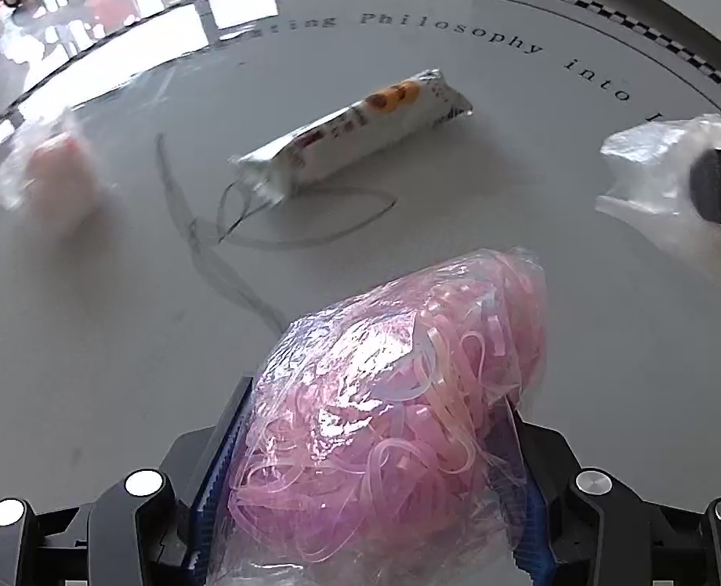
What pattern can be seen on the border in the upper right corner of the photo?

The border bears a black and white checkered pattern.

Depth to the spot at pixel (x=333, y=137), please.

24.7 cm

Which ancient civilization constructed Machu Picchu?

The Inca civilization constructed Machu Picchu.

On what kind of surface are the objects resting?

A smooth, light grey surface

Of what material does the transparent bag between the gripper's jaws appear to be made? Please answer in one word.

Plastic

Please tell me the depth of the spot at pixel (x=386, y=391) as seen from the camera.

8.4 cm

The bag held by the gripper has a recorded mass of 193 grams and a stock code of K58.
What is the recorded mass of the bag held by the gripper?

193 grams

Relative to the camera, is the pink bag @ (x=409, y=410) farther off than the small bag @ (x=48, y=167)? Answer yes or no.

no

